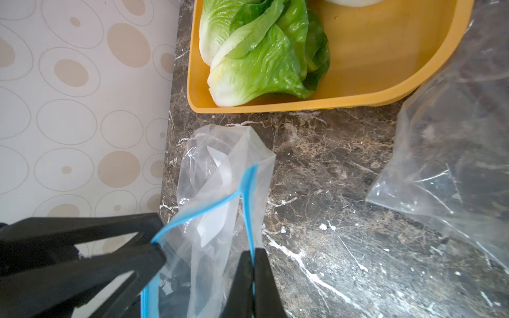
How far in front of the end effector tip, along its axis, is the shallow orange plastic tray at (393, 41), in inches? about 6.3 in
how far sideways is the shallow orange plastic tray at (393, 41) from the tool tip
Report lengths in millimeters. 148 mm right
